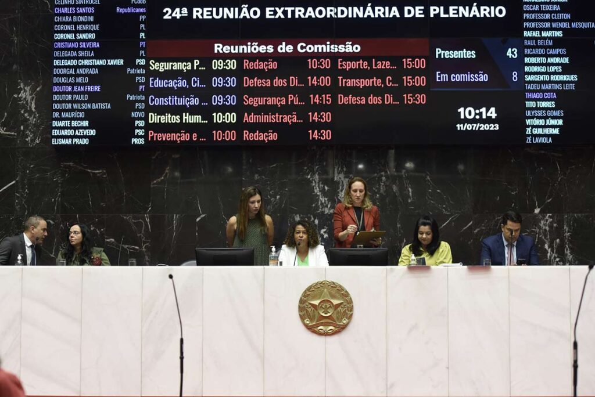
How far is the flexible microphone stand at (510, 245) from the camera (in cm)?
699.0
